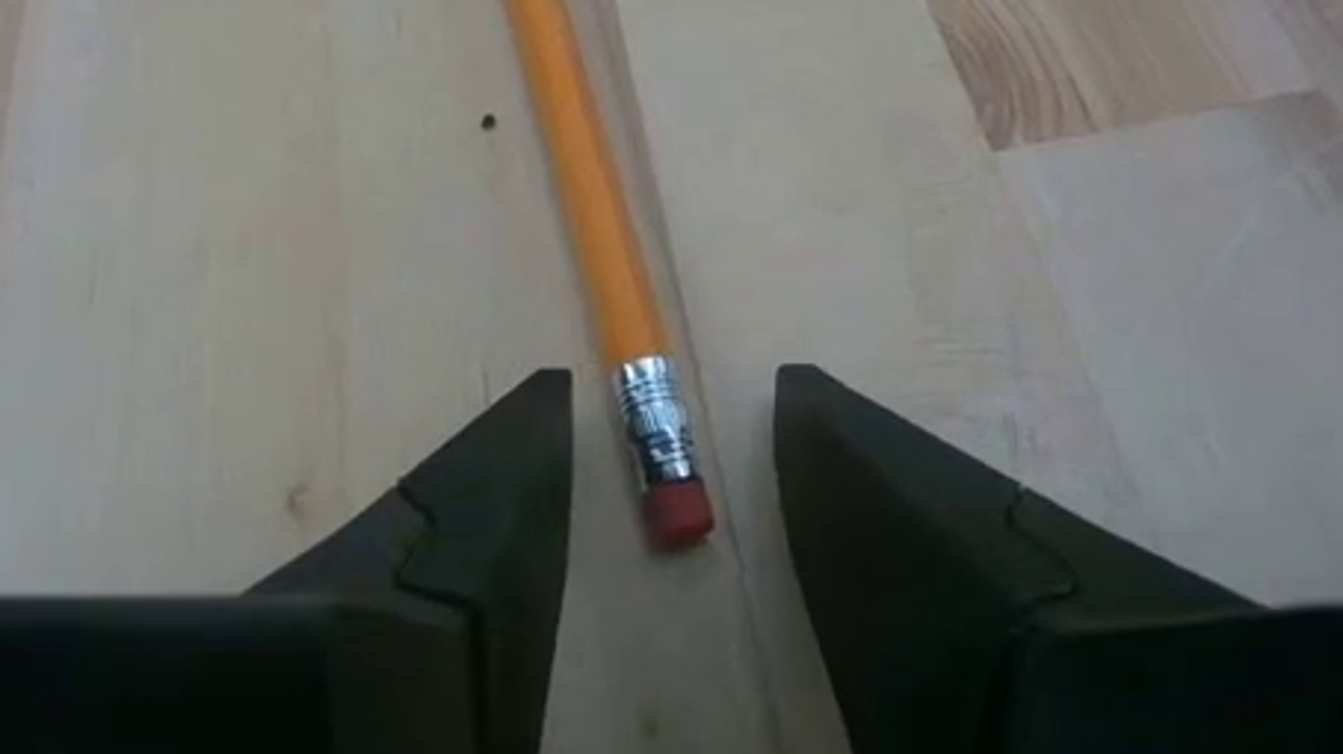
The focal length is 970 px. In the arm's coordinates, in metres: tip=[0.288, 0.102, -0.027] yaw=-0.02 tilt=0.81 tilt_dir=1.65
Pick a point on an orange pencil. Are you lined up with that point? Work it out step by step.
Orange pencil: at (678, 515)
Spot straight below the gripper: (677, 399)
Gap right in the image ≈ -0.001 m
Gap up in the image ≈ -0.013 m
Image right, in the arm's axes = (cos(yaw), sin(yaw)) = (cos(-0.02), sin(-0.02)) = (1.000, -0.020)
Image up, in the arm's axes = (-sin(yaw), cos(yaw)) = (0.020, 1.000)
Move = gap right * image right + gap up * image up = -0.001 * (1.000, -0.020) + (-0.013) * (0.020, 1.000) = (-0.001, -0.013) m
Target = tip + move = (0.288, 0.102) + (-0.001, -0.013) = (0.287, 0.089) m
Distance to move = sqrt((-0.001)^2 + (-0.013)^2) = 0.013 m
Lined up (within 0.02 m)? 0.013 < 0.02, so yes
